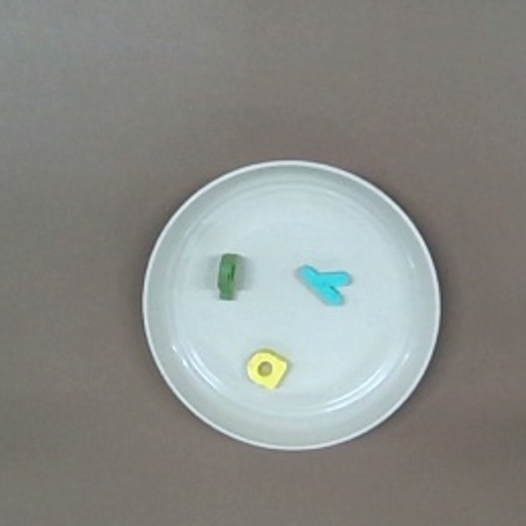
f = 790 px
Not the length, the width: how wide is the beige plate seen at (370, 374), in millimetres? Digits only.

198

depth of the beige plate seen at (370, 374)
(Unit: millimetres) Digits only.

553

